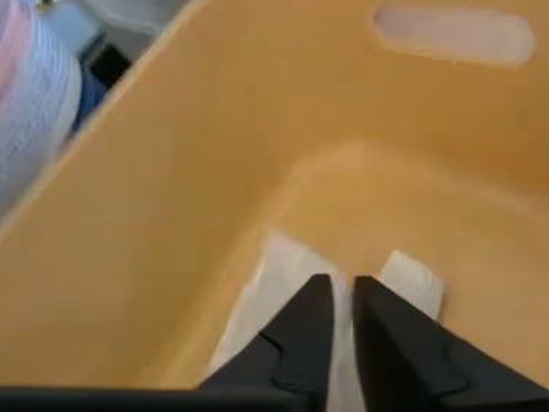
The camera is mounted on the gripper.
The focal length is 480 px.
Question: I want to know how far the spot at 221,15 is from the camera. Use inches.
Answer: 5.9 in

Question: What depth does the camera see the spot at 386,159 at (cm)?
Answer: 18.2 cm

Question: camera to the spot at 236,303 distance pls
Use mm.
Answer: 173 mm

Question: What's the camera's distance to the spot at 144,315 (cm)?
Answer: 16.5 cm

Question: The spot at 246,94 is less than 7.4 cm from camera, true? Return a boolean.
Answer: False

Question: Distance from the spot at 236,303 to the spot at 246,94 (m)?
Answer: 0.075 m

